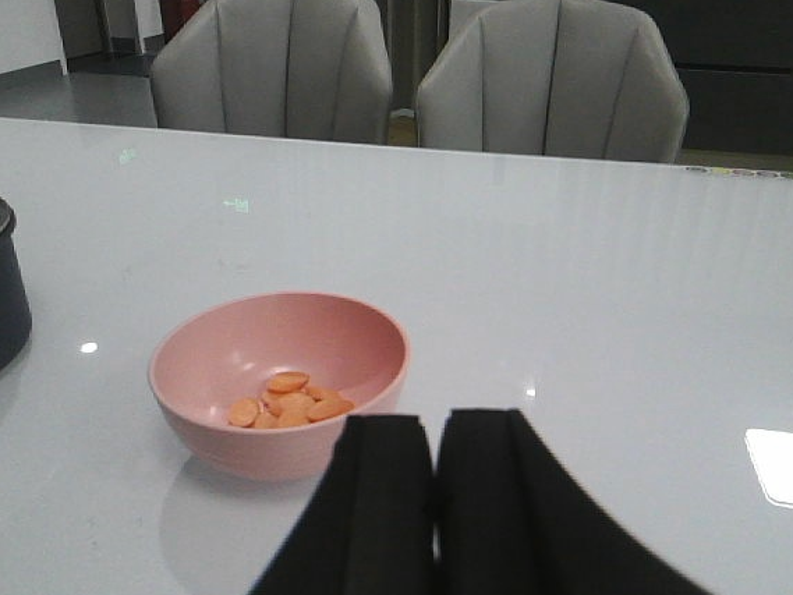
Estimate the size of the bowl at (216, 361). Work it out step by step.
Actual size ≈ 12.3 cm
Edge pixels: (151, 386), (402, 386)
Size in the image = 402 − 151 = 251 px
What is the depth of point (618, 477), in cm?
36.7
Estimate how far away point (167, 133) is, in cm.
93.4
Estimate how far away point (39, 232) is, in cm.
63.6
